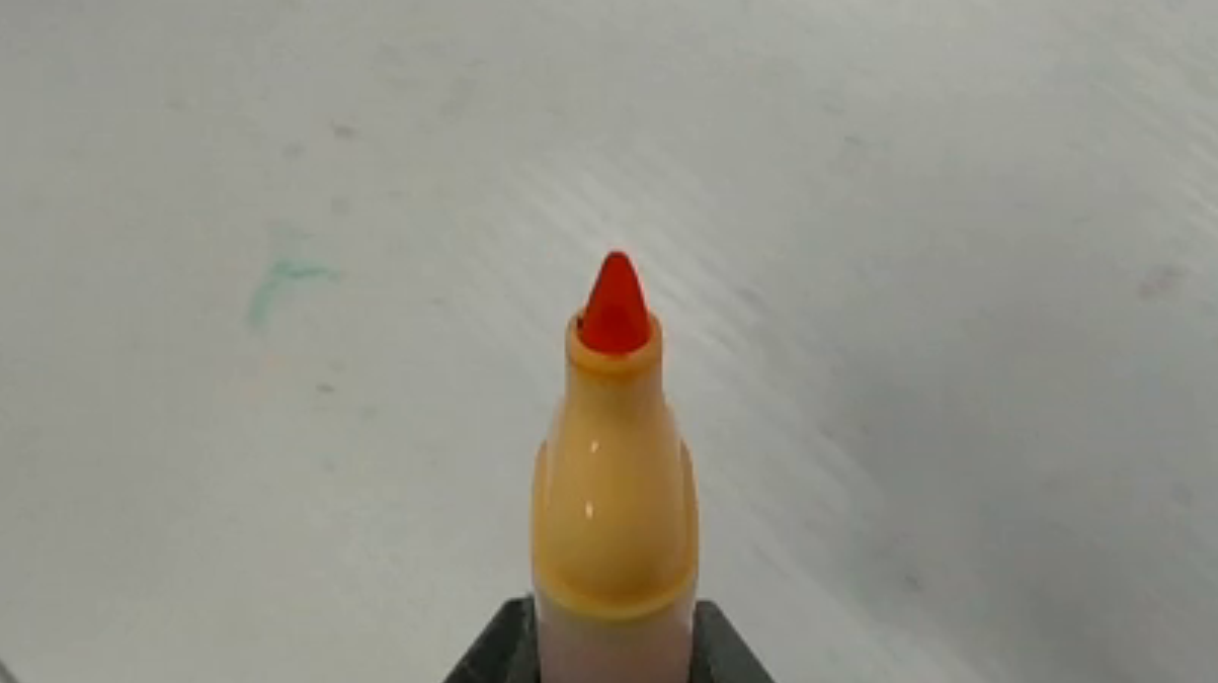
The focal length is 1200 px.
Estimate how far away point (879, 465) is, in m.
0.222
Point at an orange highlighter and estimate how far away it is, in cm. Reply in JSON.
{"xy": [612, 465], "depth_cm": 8.9}
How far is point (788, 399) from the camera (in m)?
0.228
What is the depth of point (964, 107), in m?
0.209
